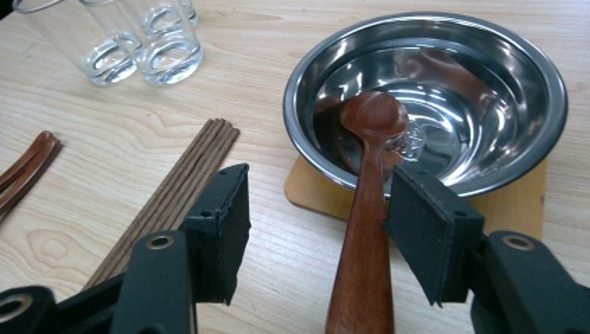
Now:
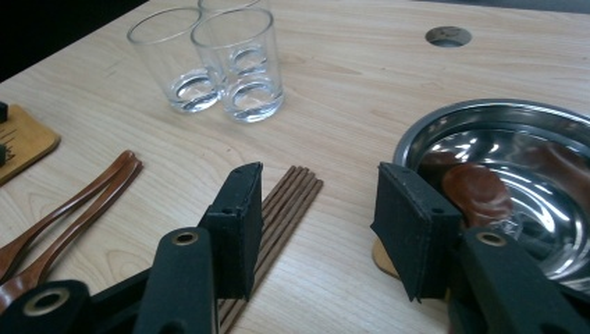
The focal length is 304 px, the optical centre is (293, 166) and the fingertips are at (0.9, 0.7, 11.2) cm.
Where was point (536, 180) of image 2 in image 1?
[426, 88]
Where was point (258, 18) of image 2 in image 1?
out of view
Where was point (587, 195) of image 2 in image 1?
[470, 89]
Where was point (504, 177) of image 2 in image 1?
[399, 95]
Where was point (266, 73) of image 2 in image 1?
[183, 31]
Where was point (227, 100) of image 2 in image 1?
[143, 65]
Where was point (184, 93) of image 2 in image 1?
[102, 65]
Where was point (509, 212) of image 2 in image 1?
[412, 127]
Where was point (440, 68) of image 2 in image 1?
[359, 1]
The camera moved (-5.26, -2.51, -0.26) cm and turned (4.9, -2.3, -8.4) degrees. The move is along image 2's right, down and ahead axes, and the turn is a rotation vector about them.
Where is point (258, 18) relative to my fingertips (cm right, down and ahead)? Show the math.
In image 1: out of view, so can't triangulate
Estimated depth ≈ 27.9 cm
Right of the camera = (x − centre x) × depth ÷ focal length = (258 − 293) × 27.9 ÷ 304 = -3.2 cm
Down from the camera = (y − centre y) × depth ÷ focal length = (18 − 166) × 27.9 ÷ 304 = -13.6 cm
From the fingertips = (right, down, depth) − fingertips = (-3.2, -13.6, 27.9) − (0.9, 0.7, 11.2) = (-4.1, -14.3, 16.7) cm
Between the fingers? no
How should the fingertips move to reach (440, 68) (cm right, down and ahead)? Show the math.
In image 1: (359, 1)
Lens distortion: small
With the camera's turn undone = (359, 1) rotated by (-4.9, 2.3, 8.4) degrees = (390, 43)
Parallax in x = 390 − 440 = -50 px
Pixels from centre = 390 − 293 = 97 px
Depth = (focal length × move right − pixels from centre × move ahead) ÷ parallax = (304 × (-5.26) − 97 × (-0.26)) ÷ (-50) = (-1599.04 − (-25.22)) ÷ (-50) = -1573.82 ÷ (-50) = 31.5 cm
Right of the camera ≈ 15.3 cm
Down from the camera ≈ -10.3 cm
From the fingertips = (right, down, depth) − fingertips = (15.3, -10.3, 31.5) − (0.9, 0.7, 11.2) = (14.4, -11.0, 20.3) cm
Between the fingers? no
